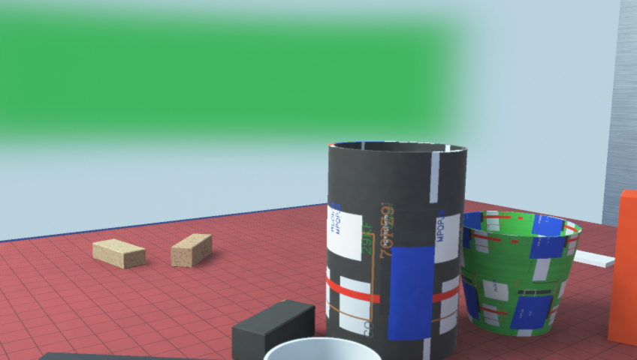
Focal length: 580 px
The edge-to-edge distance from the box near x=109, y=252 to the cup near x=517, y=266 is 28.7 cm.
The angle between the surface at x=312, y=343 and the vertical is 2 degrees.
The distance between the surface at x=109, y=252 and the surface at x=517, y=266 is 36.3 cm.
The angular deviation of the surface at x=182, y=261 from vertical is 0 degrees.
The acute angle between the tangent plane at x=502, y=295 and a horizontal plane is 78 degrees.
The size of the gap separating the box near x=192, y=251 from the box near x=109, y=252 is 2.6 cm.
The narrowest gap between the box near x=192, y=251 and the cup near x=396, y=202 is 18.0 cm.
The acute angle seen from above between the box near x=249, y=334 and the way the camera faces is 30 degrees.
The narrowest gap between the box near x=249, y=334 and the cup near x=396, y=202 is 0.7 cm.
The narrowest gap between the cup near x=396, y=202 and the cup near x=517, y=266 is 1.0 cm.
